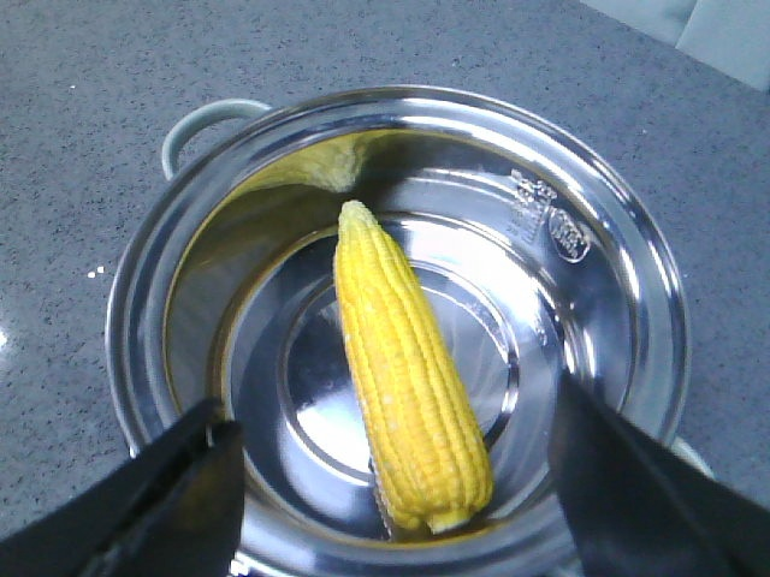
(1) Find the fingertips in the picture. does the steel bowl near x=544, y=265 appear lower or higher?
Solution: higher
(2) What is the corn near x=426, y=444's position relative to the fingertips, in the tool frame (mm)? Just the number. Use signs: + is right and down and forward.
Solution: [16, 86, 115]
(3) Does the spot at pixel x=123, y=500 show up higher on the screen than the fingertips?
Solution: no
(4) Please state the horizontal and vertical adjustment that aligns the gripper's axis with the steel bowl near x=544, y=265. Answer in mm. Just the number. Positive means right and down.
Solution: [82, 35]
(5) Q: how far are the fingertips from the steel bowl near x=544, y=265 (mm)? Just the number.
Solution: 219
